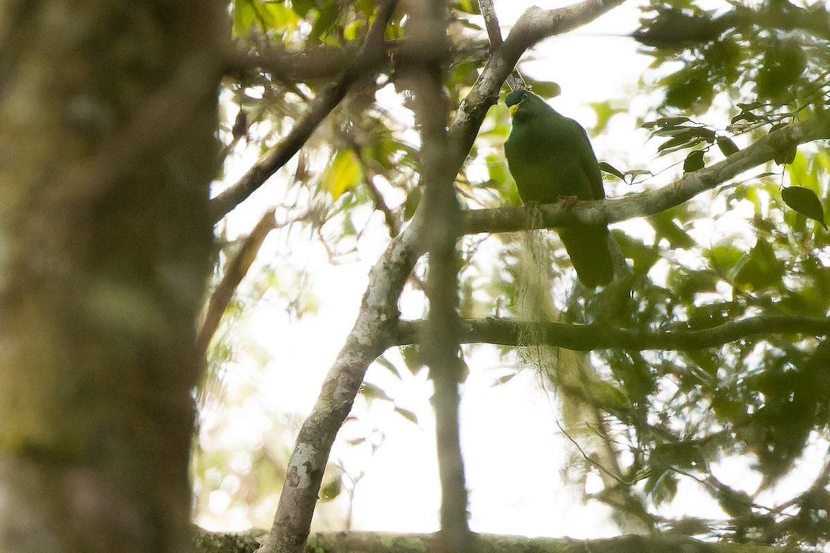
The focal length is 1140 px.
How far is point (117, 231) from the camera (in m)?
0.966
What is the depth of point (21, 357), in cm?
94.1
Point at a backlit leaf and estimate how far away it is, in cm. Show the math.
Position in the image: (342, 173)
Edges: (331, 196), (353, 152)
Apparent size = sqrt((353 - 331)^2 + (196 - 152)^2) = 49 px
Actual size ≈ 7.7 cm
Distance = focal length * actual size / apparent size = 1140 * 7.7 / 49 = 179.1 cm
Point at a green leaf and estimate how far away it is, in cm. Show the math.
Position in the image: (686, 139)
Edges: (657, 148), (714, 131)
Apparent size = sqrt((714 - 657)^2 + (148 - 131)^2) = 59 px
Actual size ≈ 8.3 cm
Distance = focal length * actual size / apparent size = 1140 * 8.3 / 59 = 160.4 cm
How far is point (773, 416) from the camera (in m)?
1.359
